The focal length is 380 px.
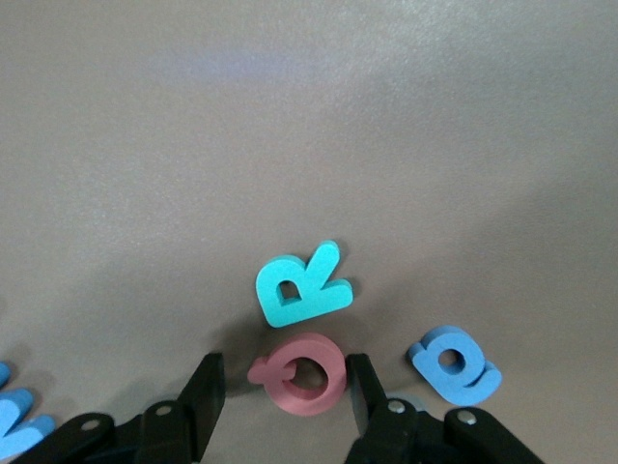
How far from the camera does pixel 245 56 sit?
133mm

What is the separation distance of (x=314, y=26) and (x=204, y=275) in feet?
0.33

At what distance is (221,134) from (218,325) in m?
0.07

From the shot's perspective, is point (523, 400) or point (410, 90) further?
point (523, 400)

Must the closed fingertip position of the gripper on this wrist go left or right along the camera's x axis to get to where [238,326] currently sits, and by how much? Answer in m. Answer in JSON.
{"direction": "left", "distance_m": 0.019}

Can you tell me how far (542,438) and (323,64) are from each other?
0.18 m

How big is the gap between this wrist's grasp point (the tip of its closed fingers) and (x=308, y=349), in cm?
2.7

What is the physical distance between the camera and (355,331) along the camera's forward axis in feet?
0.49

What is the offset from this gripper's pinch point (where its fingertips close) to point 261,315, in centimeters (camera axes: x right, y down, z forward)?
(-0.9, -2.7, -1.3)

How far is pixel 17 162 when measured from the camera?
142mm

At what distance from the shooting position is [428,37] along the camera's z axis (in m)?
0.13

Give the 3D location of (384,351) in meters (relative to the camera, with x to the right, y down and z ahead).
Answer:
(0.030, 0.048, 0.152)

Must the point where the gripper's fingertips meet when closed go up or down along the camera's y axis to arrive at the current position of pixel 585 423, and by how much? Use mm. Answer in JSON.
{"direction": "down", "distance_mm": 19}

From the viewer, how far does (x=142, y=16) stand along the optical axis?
131 mm

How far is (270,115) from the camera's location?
0.14 meters

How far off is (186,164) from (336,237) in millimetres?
63

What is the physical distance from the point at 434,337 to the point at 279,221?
75 millimetres

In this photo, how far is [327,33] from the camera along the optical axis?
0.429ft

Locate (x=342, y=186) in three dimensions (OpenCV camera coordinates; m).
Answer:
(0.012, -0.018, 0.140)

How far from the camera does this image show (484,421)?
0.10 m

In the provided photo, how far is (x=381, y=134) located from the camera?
13.6 centimetres

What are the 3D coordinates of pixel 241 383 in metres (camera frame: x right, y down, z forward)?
(-0.029, 0.063, 0.156)

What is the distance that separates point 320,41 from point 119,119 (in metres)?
0.08
